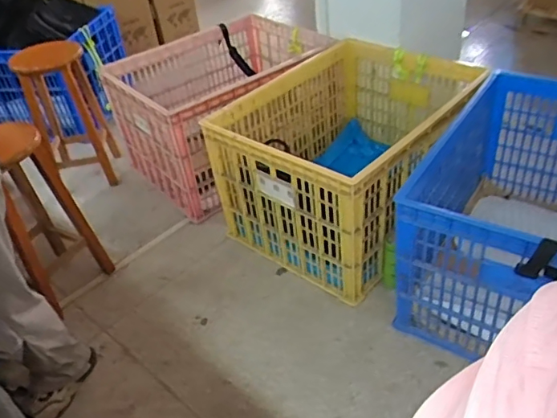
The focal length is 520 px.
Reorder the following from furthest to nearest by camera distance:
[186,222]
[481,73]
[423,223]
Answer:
[186,222] > [481,73] > [423,223]

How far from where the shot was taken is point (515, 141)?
1.91 metres

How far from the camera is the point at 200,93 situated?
8.979 feet

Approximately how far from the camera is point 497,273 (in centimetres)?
128.1

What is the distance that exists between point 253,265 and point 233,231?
0.18m

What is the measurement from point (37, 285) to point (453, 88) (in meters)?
1.66

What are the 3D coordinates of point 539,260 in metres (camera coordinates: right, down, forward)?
(0.589, 0.115, 1.178)

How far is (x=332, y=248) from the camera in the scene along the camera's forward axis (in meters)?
1.65

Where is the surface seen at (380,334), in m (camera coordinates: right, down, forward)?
(0.323, 0.397, 1.650)

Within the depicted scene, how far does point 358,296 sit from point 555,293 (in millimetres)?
1525

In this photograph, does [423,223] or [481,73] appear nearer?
[423,223]

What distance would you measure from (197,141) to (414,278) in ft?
3.80

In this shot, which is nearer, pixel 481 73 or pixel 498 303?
pixel 498 303

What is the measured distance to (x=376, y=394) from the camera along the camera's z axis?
1479mm

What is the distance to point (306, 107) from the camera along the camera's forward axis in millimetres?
2170

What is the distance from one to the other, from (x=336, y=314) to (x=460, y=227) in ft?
1.98

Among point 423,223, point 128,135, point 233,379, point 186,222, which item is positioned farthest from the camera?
point 128,135

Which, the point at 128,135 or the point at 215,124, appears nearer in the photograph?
the point at 215,124

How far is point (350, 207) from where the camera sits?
146.5 centimetres

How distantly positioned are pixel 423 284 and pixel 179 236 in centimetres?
107.6

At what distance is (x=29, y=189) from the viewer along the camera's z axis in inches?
77.25

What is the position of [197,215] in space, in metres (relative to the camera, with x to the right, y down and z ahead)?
(-0.349, 0.029, 2.239)

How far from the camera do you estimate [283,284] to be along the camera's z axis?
72.73 inches
